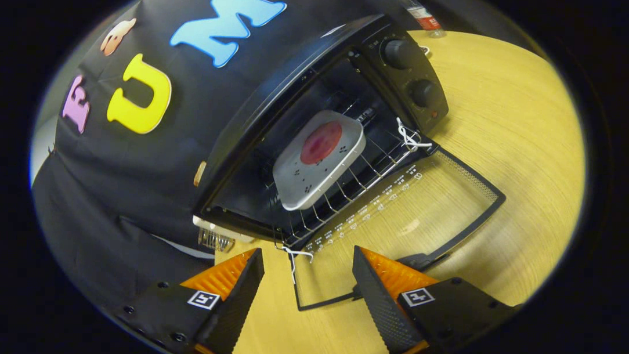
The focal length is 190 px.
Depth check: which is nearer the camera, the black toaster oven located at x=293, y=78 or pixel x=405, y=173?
I'd say the black toaster oven located at x=293, y=78.

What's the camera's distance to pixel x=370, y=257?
That's 12.4 cm.

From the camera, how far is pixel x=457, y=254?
13.7 cm, roughly.

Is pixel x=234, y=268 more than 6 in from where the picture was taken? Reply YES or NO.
NO.

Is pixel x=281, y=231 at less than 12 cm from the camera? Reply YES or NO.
NO.

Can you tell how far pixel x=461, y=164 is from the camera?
14.4 cm from the camera.

